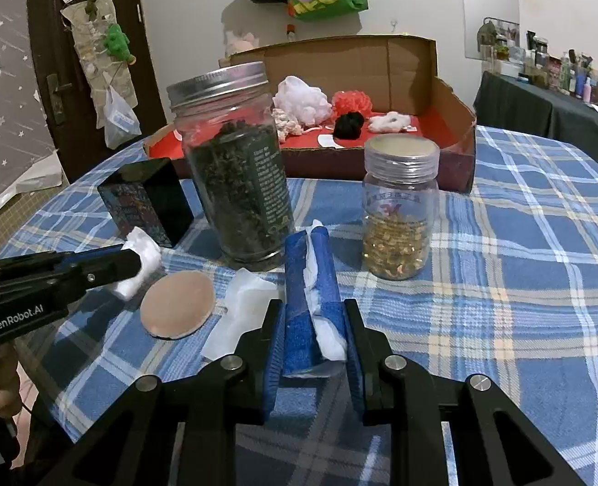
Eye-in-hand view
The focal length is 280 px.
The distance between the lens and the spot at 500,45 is 0.788 metres.
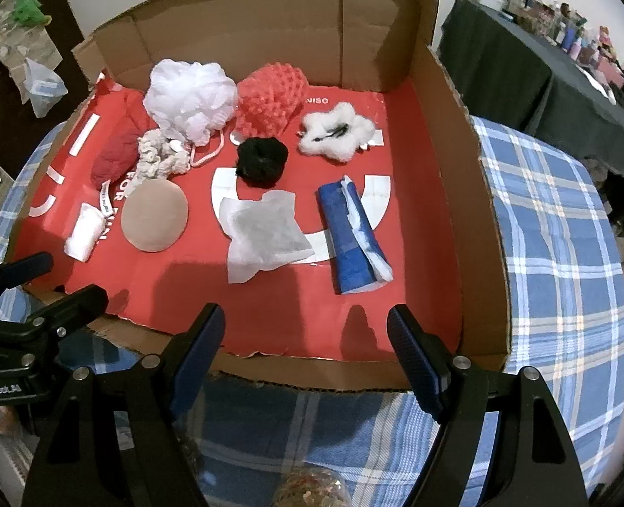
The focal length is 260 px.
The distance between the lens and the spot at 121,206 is 0.193 metres.
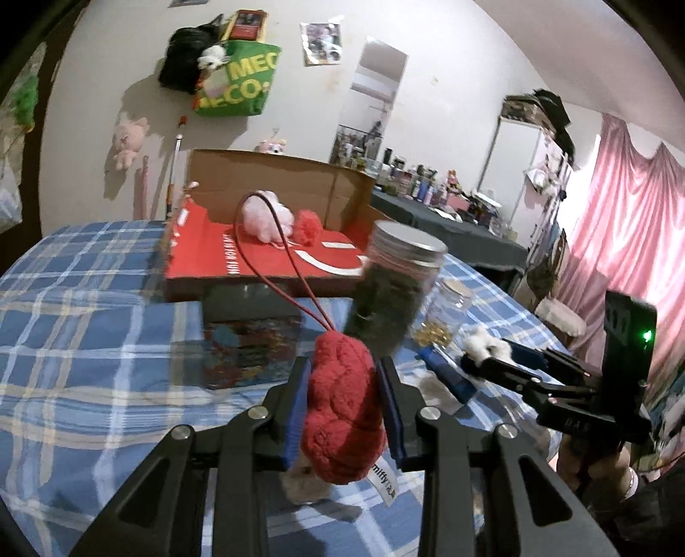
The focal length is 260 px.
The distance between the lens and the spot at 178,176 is 1.020 metres.
